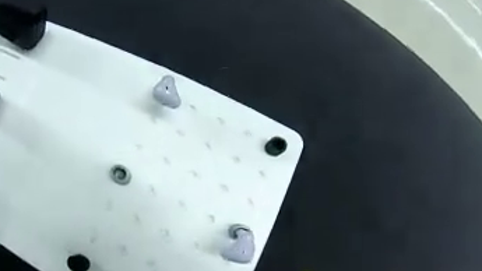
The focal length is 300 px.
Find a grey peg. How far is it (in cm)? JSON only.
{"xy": [242, 249], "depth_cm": 14.9}
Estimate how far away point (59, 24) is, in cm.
19.4
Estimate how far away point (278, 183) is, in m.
0.19
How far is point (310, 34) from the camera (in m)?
0.23
